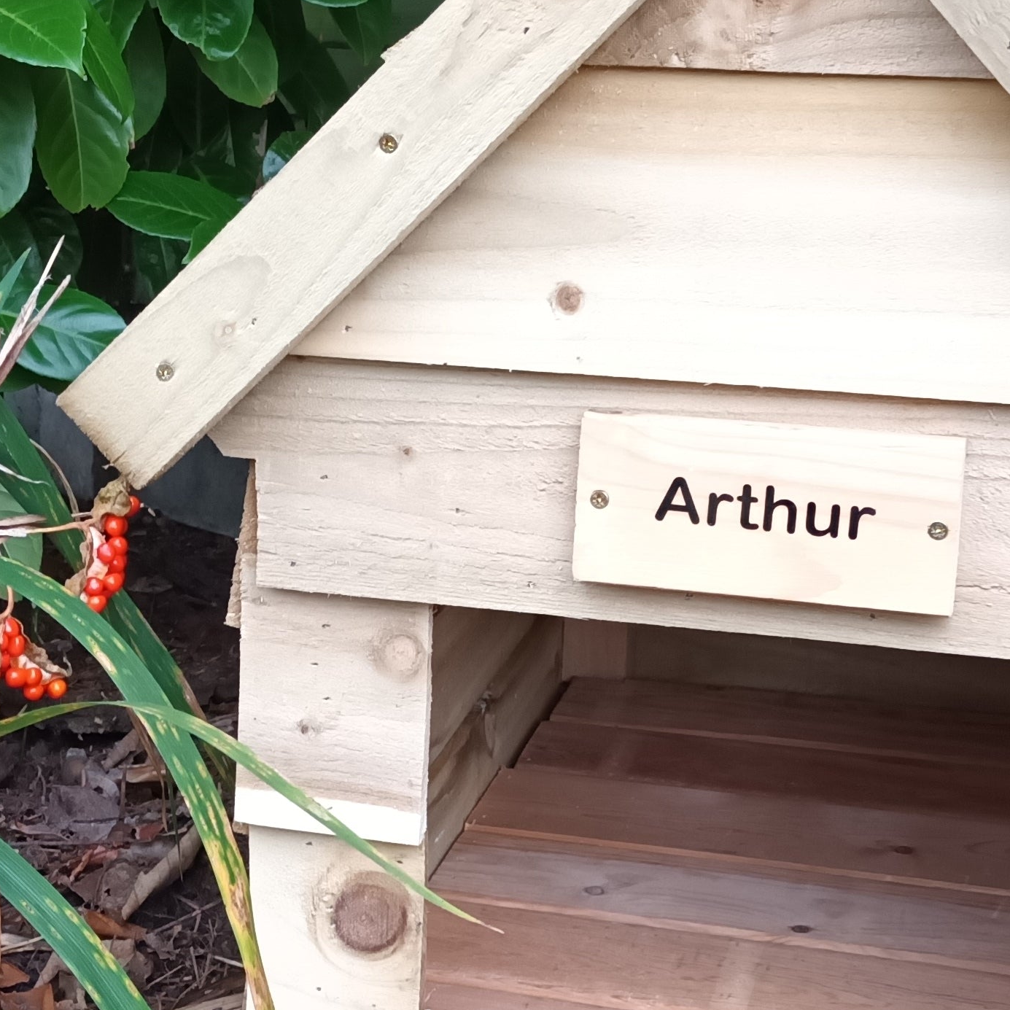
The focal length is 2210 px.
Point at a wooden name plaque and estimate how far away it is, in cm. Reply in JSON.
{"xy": [770, 511], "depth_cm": 80.9}
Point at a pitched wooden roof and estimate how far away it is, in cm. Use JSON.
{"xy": [1009, 9], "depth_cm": 73.1}
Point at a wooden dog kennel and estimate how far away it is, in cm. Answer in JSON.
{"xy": [814, 578], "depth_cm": 80.9}
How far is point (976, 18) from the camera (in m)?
0.736
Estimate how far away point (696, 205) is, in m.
0.794
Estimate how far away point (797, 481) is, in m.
0.804
